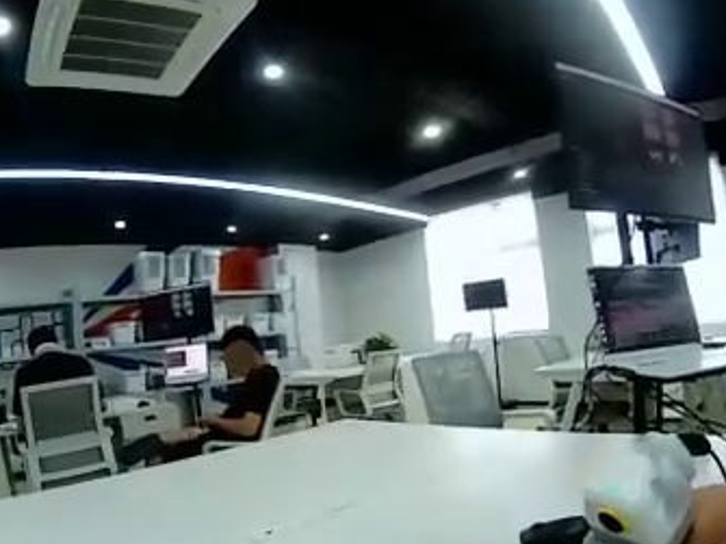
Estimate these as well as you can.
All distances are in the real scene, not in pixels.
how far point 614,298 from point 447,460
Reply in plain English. Measured in 3D, the distance from point 614,298 to point 447,460 is 0.566 meters.
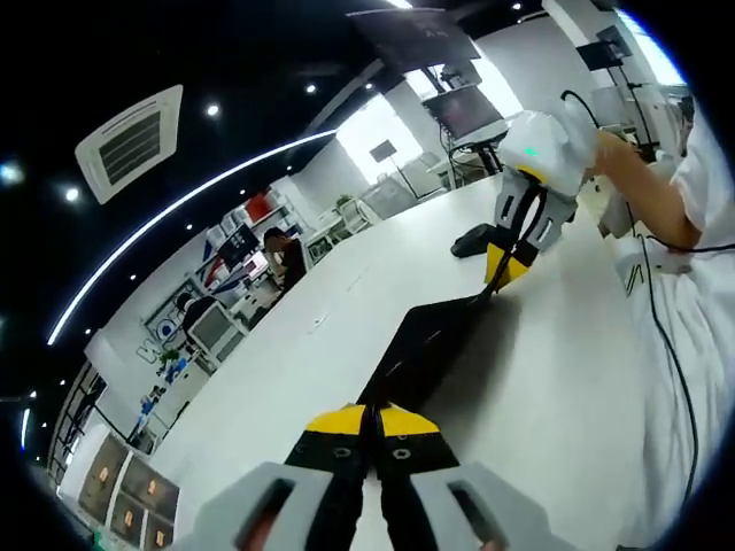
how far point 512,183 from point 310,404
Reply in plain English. Measured in 3D, the distance from point 512,183 to point 310,404 is 0.378 meters.
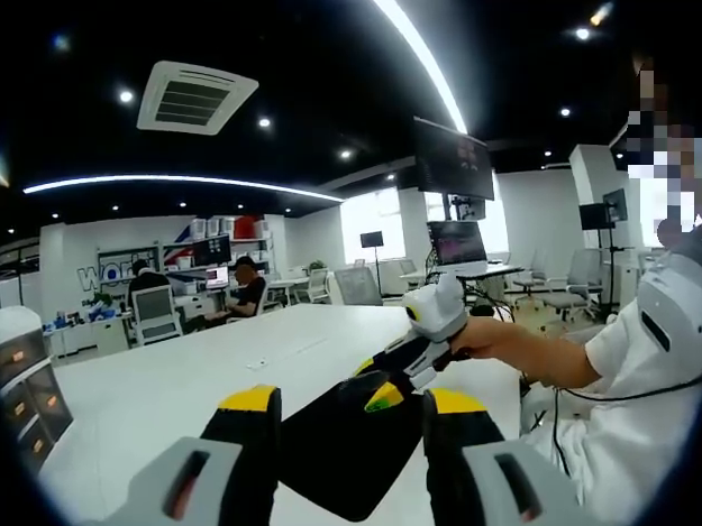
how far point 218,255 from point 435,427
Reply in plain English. Measured in 3D, the distance from point 218,255 to point 435,427 is 3.088 meters.
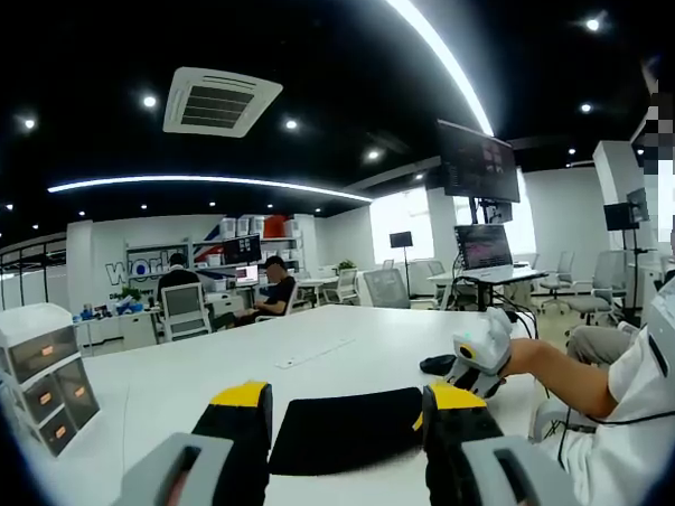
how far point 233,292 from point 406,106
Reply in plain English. Measured in 3D, the distance from point 233,292 to point 406,106 is 3.166 meters.
